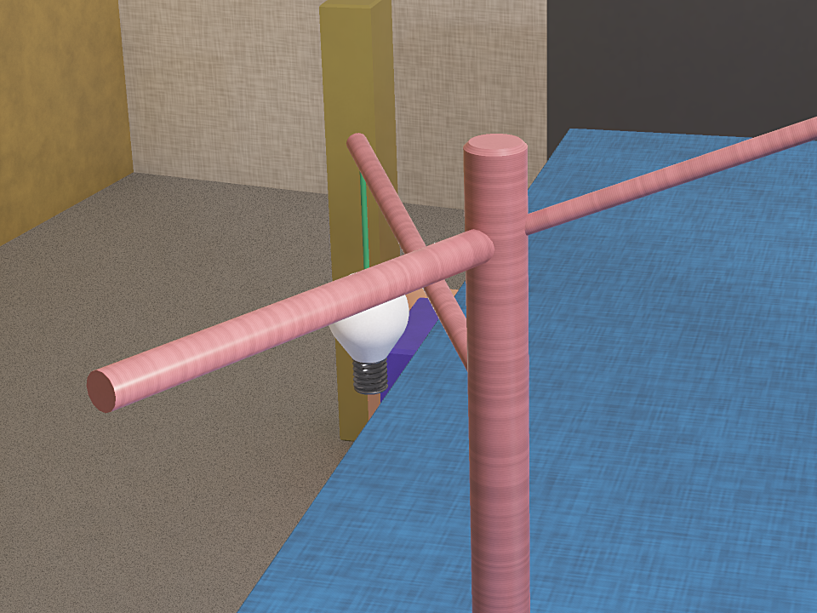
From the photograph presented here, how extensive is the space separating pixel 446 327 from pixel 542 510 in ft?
1.551

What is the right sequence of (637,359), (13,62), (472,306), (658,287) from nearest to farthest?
(472,306), (637,359), (658,287), (13,62)

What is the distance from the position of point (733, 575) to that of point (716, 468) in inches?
5.56

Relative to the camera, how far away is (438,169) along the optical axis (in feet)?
13.513

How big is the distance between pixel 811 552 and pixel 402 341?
2.539 ft

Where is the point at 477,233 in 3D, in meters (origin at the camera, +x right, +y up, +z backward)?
(0.025, 0.027, -0.667)

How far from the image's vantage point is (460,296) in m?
1.539

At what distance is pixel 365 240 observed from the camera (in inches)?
33.37

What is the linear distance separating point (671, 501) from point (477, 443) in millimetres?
517

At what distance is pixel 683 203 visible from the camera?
1.742 metres

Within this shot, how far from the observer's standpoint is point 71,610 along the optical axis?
2581 millimetres

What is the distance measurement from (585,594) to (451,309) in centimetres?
39.8

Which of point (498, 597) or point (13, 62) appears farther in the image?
point (13, 62)

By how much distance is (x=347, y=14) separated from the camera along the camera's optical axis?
2.771 m

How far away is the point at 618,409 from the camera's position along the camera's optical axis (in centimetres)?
132.7

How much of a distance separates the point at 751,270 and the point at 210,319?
2106 millimetres

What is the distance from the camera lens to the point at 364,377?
34.26 inches

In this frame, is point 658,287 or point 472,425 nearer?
point 472,425

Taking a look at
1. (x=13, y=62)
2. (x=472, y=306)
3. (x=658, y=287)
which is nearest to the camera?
(x=472, y=306)

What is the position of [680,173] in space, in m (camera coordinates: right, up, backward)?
(0.097, 0.048, -0.654)

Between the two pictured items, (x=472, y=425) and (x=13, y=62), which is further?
(x=13, y=62)

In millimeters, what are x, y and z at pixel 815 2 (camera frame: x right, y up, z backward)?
(613, 457, -2757)

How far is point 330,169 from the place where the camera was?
113.18 inches
